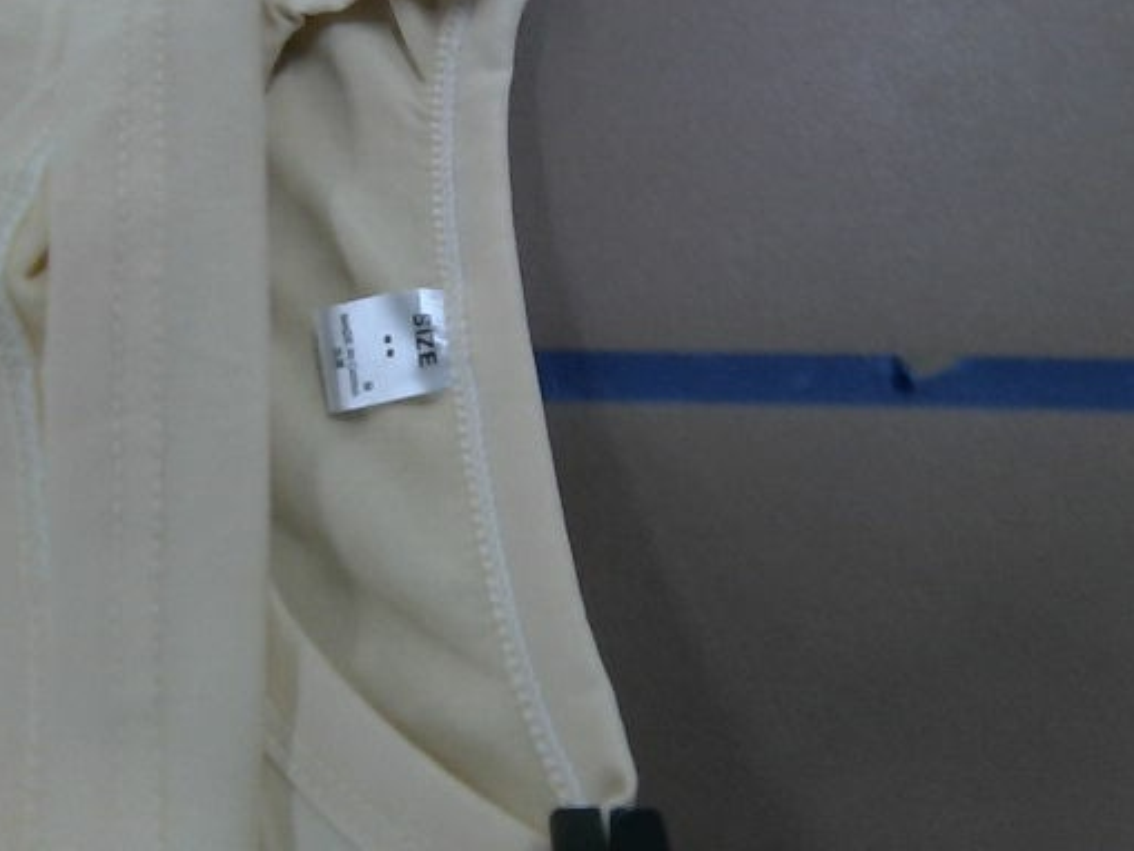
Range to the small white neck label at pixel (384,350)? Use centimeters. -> 19.1 cm, roughly.
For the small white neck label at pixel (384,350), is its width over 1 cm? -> yes
